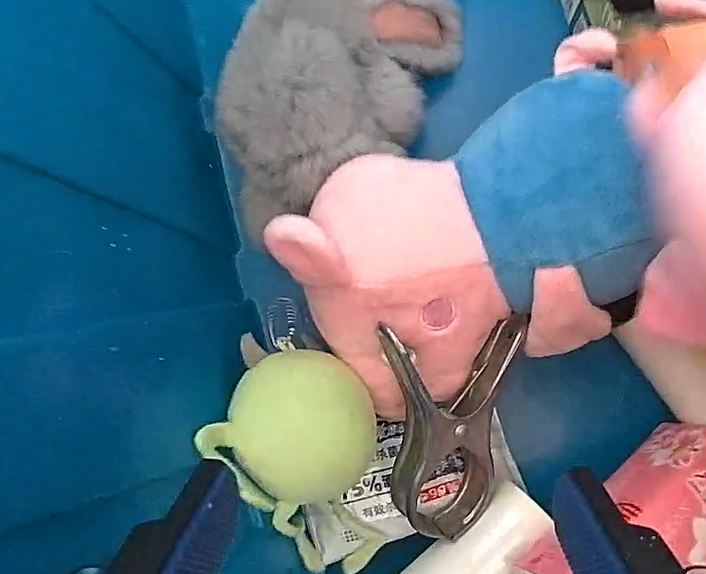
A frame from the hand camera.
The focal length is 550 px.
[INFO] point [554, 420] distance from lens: 8.8 inches
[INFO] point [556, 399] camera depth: 8.9 inches
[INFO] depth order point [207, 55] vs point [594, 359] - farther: point [207, 55]
